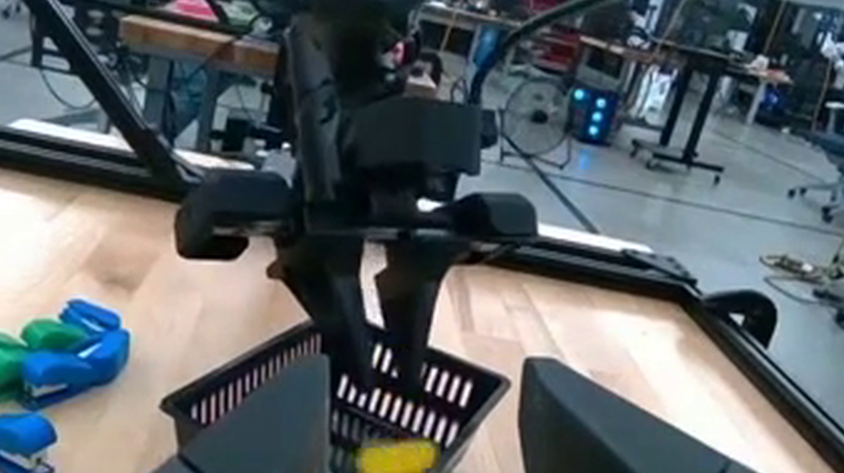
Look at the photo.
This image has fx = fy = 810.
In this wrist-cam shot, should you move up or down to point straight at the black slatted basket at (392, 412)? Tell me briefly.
Looks like down.
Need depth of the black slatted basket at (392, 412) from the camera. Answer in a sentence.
I'd say 43.7 cm.
